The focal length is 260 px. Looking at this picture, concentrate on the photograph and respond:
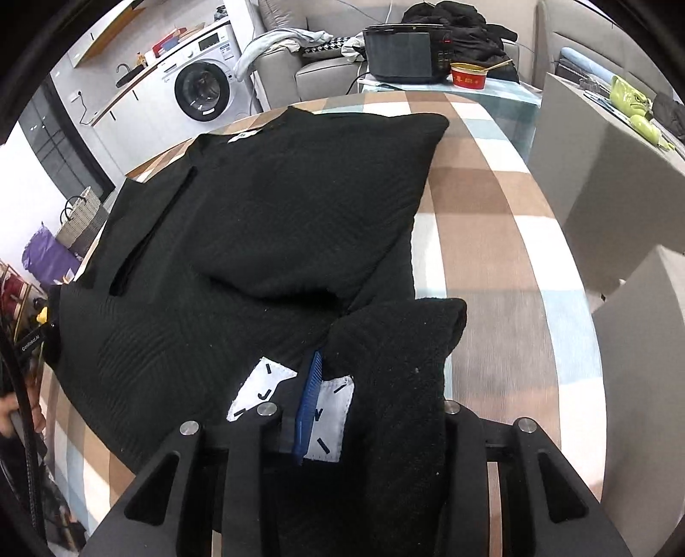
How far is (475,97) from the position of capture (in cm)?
54.4

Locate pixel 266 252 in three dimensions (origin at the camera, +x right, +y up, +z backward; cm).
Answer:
(-5.6, 2.8, -16.3)

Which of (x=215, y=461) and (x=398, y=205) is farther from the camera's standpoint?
(x=398, y=205)

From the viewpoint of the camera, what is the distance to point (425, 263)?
155 millimetres

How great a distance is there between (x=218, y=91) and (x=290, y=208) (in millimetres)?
1847

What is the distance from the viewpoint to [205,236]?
0.192 meters

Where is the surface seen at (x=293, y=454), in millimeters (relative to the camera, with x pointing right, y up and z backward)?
(-17, -47, -66)

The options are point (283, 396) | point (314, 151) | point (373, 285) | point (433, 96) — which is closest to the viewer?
point (283, 396)

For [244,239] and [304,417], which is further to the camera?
[244,239]

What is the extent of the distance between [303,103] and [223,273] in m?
0.395

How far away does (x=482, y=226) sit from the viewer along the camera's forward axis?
0.159 meters

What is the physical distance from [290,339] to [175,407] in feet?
0.283

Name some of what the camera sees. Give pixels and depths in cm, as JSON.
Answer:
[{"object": "checked cloth", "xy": [483, 206], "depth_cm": 16.9}]

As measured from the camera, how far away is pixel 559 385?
100 mm

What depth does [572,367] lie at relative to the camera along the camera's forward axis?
0.102 meters

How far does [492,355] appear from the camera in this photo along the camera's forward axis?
0.117 metres

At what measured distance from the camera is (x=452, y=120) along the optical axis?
0.260 m

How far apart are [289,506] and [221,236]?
0.620 feet
